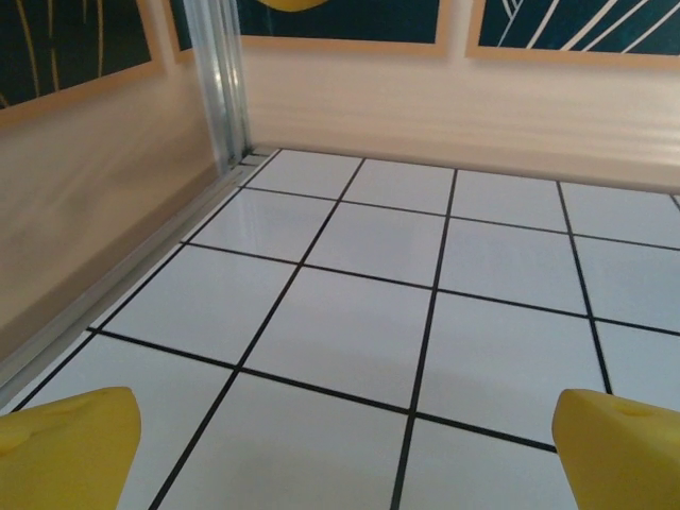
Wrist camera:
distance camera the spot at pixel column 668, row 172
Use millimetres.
Around 415 millimetres.
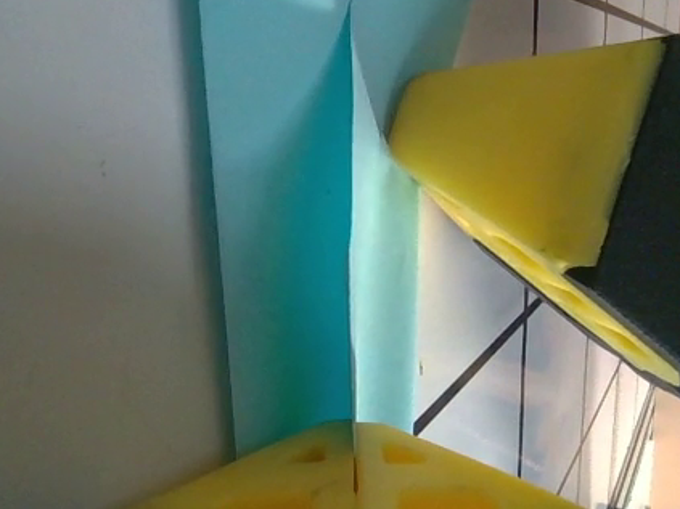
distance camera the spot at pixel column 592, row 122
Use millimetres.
Around 86 millimetres.
